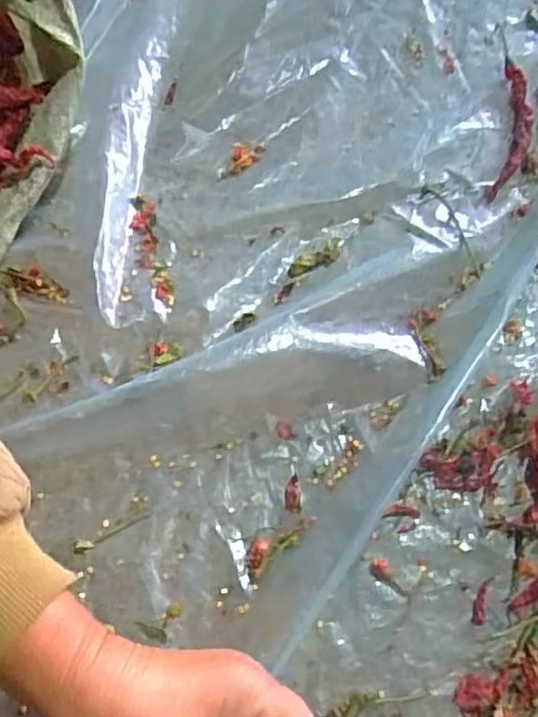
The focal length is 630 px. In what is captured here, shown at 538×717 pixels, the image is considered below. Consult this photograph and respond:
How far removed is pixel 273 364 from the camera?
431mm

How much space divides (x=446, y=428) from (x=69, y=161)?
1.190 ft

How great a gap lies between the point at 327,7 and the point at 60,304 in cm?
34.4

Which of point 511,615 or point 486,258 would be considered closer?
point 511,615

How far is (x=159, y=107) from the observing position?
0.532 meters

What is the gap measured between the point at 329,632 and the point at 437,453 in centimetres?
14.0

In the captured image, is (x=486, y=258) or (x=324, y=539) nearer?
(x=324, y=539)

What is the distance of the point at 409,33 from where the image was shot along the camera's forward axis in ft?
1.878

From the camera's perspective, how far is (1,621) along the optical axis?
0.257m

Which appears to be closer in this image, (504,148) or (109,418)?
(109,418)

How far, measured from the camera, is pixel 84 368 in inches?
17.84

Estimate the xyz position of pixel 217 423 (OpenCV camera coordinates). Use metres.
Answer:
(-0.036, 0.045, 0.438)

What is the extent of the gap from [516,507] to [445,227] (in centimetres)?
21.5

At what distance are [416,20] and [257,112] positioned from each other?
0.588ft

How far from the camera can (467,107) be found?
53.9cm

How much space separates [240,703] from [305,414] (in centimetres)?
21.7

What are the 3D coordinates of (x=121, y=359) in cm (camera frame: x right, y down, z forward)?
(-10.6, 0.1, 45.5)

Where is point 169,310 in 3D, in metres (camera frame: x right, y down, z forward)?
(-0.073, -0.035, 0.466)

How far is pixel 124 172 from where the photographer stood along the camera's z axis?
1.606 ft

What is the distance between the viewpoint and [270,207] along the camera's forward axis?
0.499 meters

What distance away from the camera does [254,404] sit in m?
0.440
